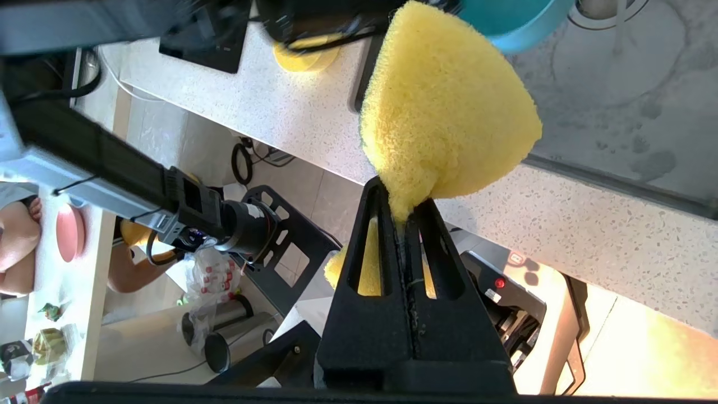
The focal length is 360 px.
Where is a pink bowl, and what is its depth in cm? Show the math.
Location: (70, 223)
Edges: (70, 205), (70, 261)
Apparent size = 261 − 205 = 56 px
True size ≈ 19.6 cm
Depth = focal length × true size ÷ apparent size = 360 × 19.6 ÷ 56 = 126.0 cm
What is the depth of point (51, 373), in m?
1.367
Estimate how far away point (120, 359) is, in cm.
183.4
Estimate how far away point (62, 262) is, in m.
1.382
